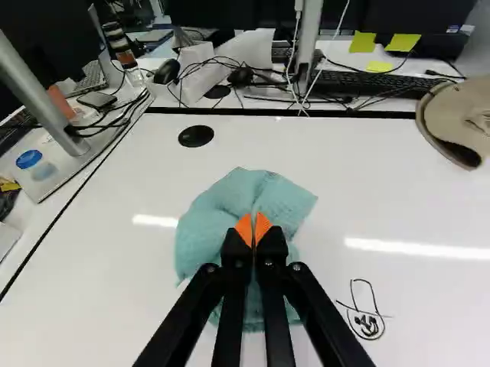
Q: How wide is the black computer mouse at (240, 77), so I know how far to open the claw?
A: approx. 7.8 cm
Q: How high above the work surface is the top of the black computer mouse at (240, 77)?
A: approx. 4.1 cm
